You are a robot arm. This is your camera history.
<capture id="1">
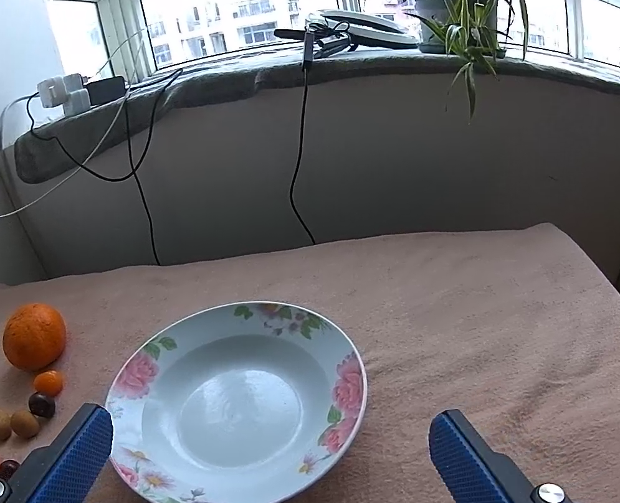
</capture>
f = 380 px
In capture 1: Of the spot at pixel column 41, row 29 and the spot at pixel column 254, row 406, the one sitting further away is the spot at pixel column 41, row 29.
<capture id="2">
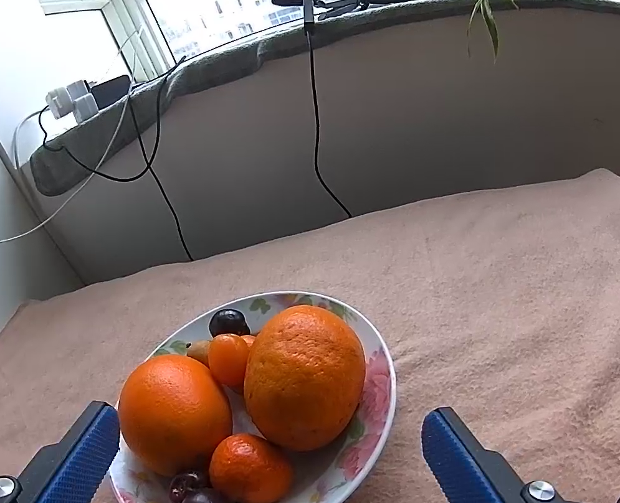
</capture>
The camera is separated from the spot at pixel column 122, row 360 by 30.6 cm.
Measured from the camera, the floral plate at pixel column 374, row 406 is 17.8 cm away.
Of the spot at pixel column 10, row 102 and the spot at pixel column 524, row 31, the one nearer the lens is the spot at pixel column 524, row 31.
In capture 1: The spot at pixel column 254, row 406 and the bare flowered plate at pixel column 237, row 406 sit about 1.2 cm from each other.
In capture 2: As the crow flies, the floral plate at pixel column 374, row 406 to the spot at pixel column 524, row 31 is 48.0 cm.
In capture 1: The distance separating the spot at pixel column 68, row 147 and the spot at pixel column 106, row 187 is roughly 9.3 cm.
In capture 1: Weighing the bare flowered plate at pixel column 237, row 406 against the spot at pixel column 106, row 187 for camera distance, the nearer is the bare flowered plate at pixel column 237, row 406.
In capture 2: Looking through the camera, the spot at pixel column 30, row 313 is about 44.9 cm away.
